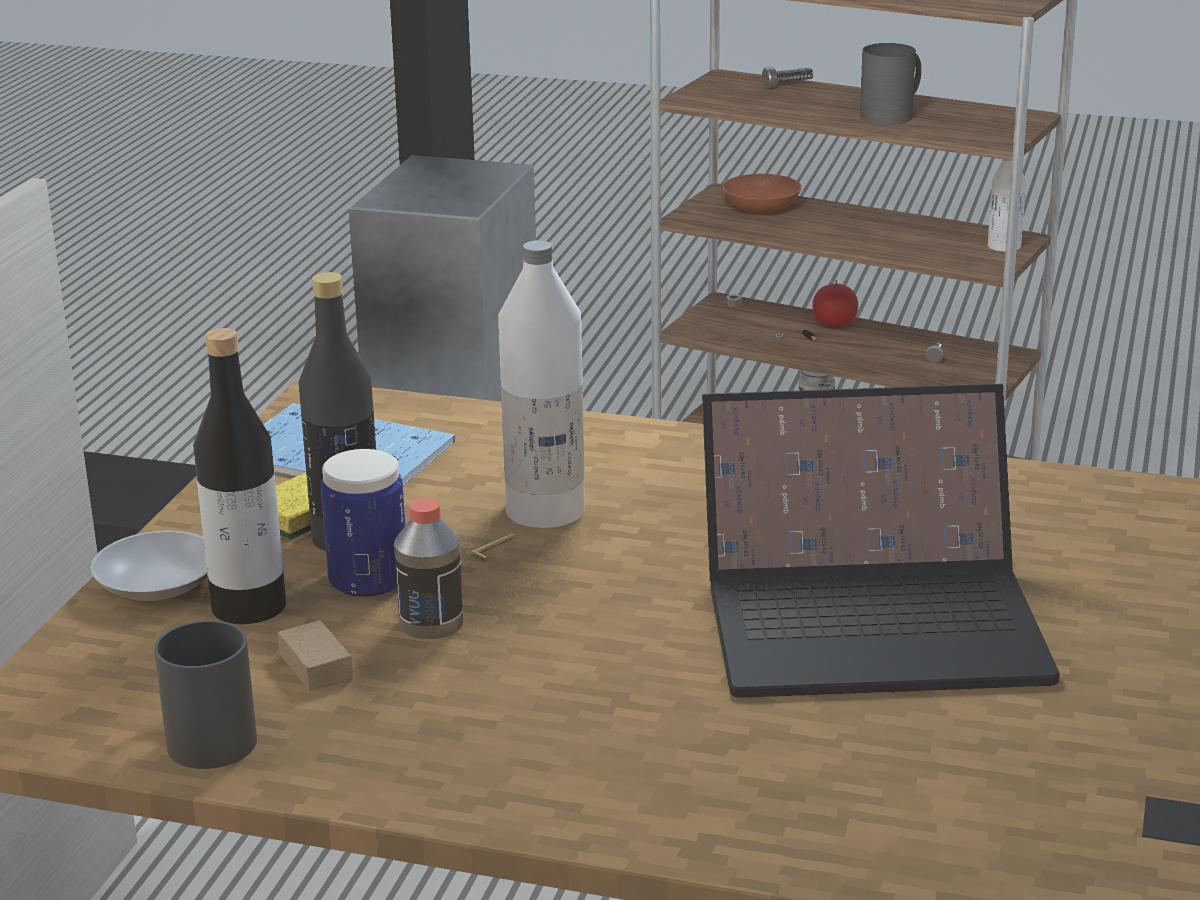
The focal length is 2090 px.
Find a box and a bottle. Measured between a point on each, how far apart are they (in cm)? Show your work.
Box: pixel (315, 655), depth ~ 200.4 cm
Bottle: pixel (332, 395), depth ~ 215.8 cm
Gap across the image ~ 25.3 cm
Depth gap = 215.8 - 200.4 = 15.4 cm
Distance = sqrt(gap across the image**2 + depth gap**2) = sqrt(25.3**2 + 15.4**2) = 29.6 cm
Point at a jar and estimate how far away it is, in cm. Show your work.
Position in the image: (362, 520)
Edges: (359, 449), (368, 595)
Size in pixels = sqrt((368 - 359)**2 + (595 - 449)**2) = 146 px
Physical size ~ 15.0 cm
Depth = focal length * physical size / size in pixels = 2090 * 15.0 / 146 = 214.7 cm
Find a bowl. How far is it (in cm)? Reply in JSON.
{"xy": [152, 565], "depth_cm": 221.3}
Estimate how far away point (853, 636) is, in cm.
204.7
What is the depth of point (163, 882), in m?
3.010
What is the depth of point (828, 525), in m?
2.161
